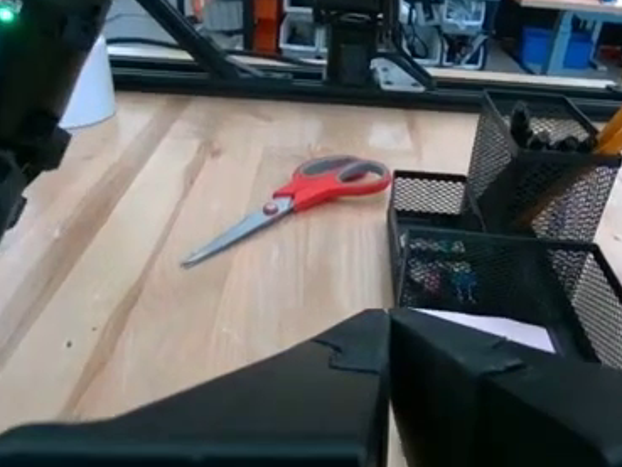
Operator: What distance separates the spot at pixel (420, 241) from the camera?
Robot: 0.300 m
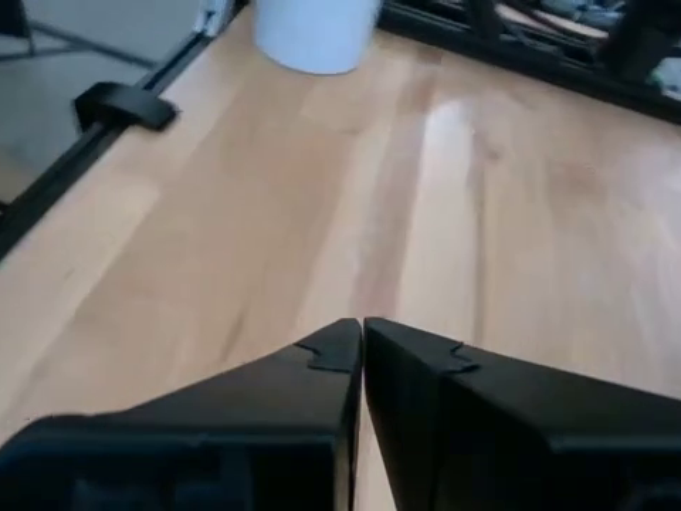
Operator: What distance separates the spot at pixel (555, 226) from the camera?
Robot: 0.312 m
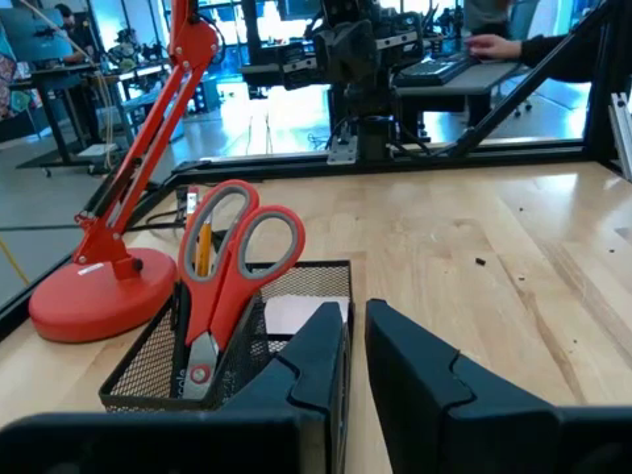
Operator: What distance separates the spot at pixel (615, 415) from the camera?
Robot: 0.034 m
